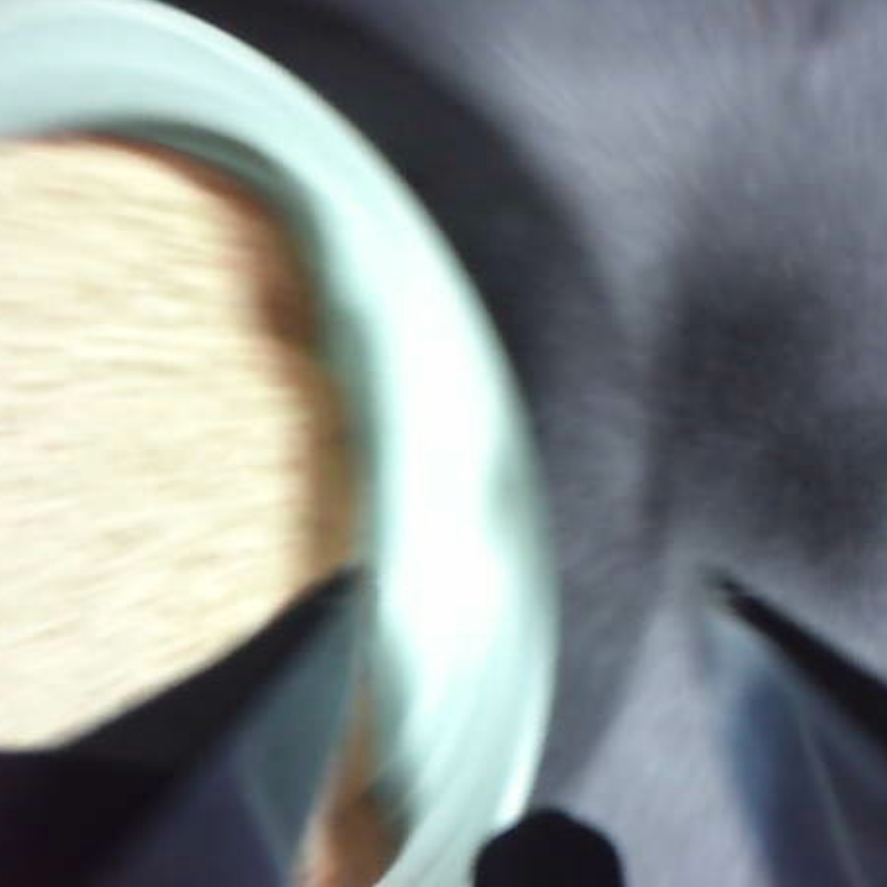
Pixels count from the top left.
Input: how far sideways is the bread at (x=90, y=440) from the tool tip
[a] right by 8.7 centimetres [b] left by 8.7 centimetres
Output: b
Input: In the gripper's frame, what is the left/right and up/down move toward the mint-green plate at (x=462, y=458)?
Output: Left by 1.3 centimetres; up by 0.6 centimetres.
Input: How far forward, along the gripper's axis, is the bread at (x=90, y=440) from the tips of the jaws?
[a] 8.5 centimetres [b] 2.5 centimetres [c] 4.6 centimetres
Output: c
